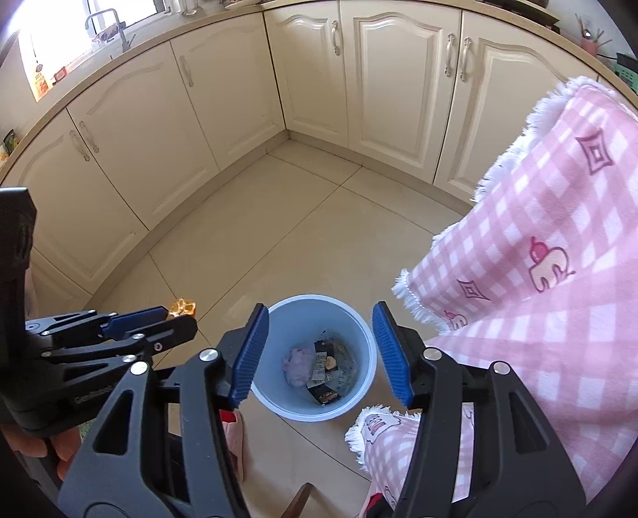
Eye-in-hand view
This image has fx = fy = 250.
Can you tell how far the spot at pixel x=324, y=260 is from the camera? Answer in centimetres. 82.5 centimetres
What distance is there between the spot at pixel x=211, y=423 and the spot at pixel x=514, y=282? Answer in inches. 7.3 inches
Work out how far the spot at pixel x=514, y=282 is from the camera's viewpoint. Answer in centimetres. 13.2 centimetres
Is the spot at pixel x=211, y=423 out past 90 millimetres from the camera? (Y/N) N
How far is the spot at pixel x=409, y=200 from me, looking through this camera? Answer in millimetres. 941 millimetres
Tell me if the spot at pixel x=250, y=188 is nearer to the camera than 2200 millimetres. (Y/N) Y
